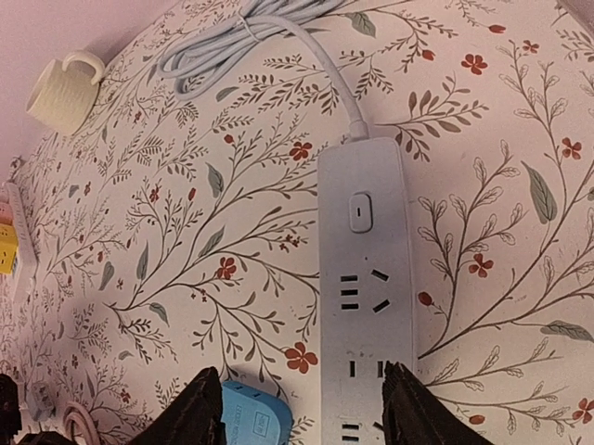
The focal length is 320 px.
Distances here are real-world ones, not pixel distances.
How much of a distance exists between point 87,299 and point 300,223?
248 millimetres

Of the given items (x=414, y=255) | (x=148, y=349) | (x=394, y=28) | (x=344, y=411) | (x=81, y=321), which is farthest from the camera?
(x=81, y=321)

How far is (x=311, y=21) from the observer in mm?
227

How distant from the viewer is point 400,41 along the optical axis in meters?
0.187

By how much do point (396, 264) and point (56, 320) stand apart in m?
0.395

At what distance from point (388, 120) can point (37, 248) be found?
1.634 feet

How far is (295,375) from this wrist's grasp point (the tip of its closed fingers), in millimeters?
81

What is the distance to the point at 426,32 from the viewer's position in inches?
7.09

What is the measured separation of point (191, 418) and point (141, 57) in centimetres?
42.2

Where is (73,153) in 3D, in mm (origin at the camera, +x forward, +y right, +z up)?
(366, -320, 96)

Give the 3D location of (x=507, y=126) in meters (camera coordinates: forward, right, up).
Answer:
(0.146, 0.117, 0.053)

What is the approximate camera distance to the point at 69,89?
1.081 ft

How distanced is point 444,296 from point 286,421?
0.109 meters

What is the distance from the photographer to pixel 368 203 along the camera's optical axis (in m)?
0.144

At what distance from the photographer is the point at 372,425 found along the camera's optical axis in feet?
0.386

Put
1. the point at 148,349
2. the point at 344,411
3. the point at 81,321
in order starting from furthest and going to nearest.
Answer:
the point at 81,321
the point at 148,349
the point at 344,411

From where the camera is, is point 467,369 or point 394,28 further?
point 394,28

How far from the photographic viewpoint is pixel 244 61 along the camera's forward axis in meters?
0.247

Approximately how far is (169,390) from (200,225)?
12.9 centimetres

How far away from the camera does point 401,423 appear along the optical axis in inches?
3.06

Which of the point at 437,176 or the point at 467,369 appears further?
the point at 437,176

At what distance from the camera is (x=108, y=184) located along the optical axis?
295mm

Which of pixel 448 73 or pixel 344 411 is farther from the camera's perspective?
pixel 448 73

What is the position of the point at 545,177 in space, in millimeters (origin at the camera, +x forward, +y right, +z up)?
(132, 131, 23)

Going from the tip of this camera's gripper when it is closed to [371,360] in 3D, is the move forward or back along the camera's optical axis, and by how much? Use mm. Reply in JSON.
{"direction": "forward", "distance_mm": 33}

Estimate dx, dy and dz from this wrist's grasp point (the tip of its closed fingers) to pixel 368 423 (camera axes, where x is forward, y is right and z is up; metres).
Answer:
(0.025, 0.029, -0.038)

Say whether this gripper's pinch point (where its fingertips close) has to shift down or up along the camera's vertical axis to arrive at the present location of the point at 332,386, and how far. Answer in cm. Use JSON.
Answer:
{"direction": "down", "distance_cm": 2.3}
